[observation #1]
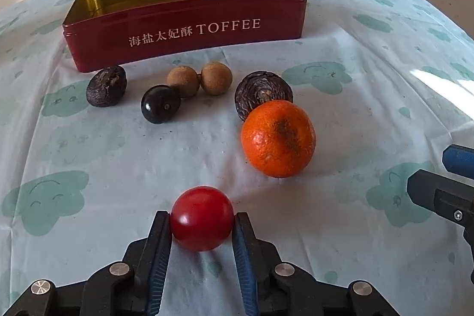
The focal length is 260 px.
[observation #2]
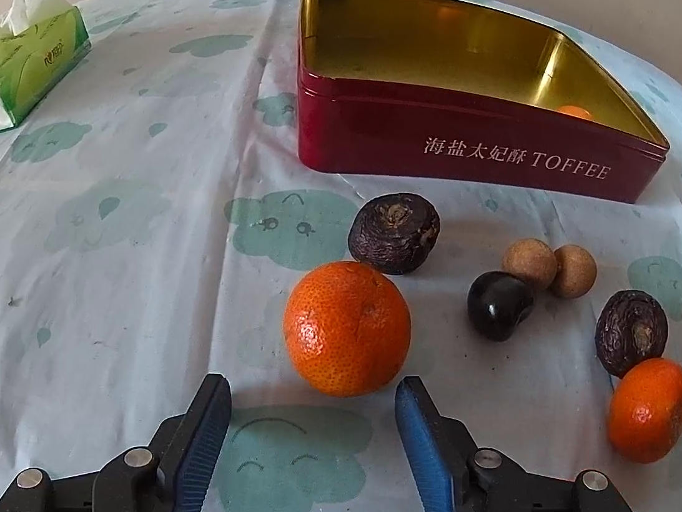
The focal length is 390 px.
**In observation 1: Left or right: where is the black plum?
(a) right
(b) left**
(b)

